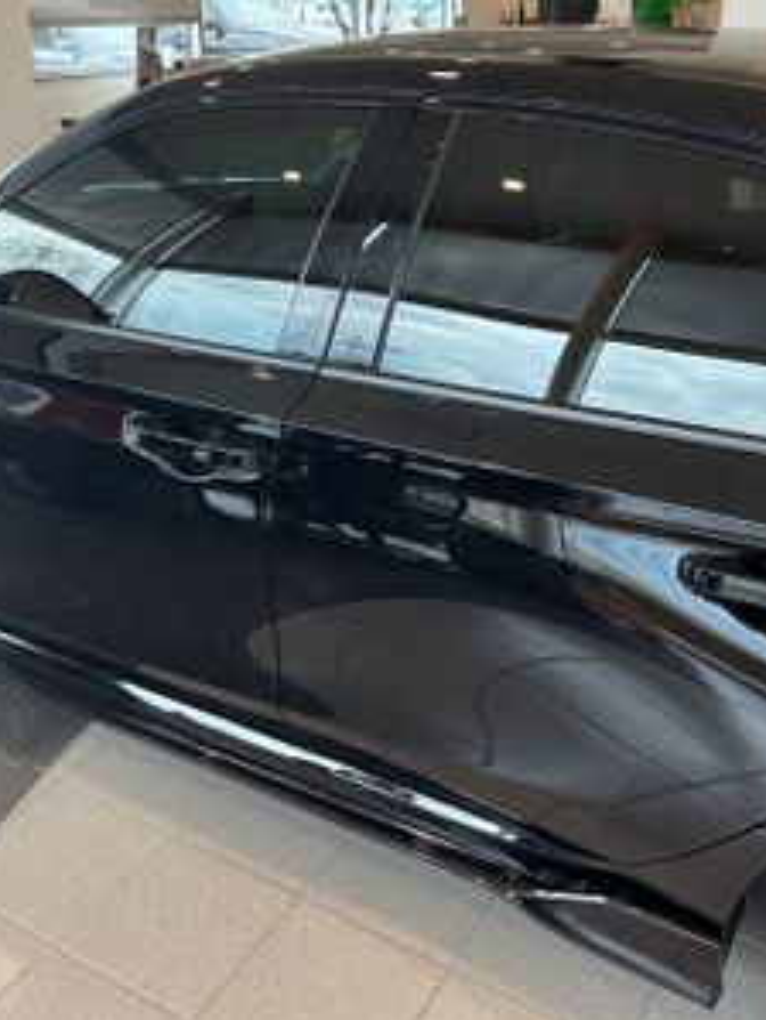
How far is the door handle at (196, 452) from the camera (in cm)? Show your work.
Opposite edges: (119, 430), (261, 478)
True span ≈ 24.0 cm
Span in the image = sqrt((261 - 119)^2 + (478 - 430)^2) = 150 px
Focal length ≈ 1030 px
Depth = focal length * true span / span in the image = 1030 * 24.0 / 150 = 164.8 cm
